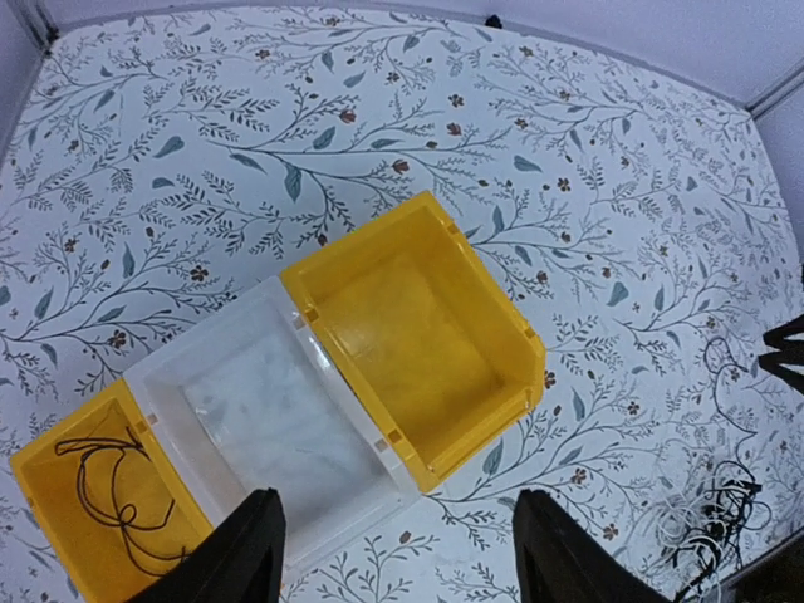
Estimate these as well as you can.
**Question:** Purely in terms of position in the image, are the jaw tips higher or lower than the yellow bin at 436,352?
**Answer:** lower

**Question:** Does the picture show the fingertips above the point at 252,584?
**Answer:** yes

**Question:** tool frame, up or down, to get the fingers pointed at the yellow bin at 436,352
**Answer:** down

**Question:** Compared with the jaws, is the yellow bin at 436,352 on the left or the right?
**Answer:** right

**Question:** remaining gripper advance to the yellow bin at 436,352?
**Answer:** 0.228 meters

